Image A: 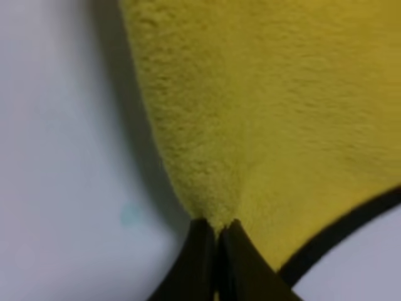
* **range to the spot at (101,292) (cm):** 14.7
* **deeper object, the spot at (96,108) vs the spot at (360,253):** spot at (360,253)
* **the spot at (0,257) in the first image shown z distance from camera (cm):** 14.0
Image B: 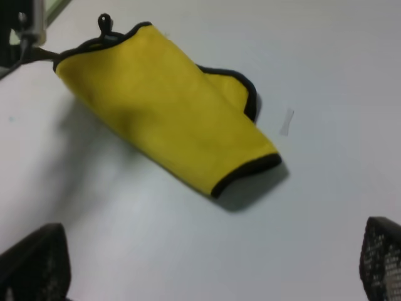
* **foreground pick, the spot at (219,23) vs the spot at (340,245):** spot at (340,245)
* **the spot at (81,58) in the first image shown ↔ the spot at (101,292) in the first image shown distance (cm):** 8.7
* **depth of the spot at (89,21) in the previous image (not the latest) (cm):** 12.8
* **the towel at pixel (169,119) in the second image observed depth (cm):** 44.6
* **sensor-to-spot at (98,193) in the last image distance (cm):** 43.9
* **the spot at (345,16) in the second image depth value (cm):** 54.0
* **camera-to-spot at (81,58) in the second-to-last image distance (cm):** 13.0
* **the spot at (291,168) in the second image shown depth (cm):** 42.3
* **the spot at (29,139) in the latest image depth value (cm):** 49.6
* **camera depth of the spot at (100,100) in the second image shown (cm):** 48.3
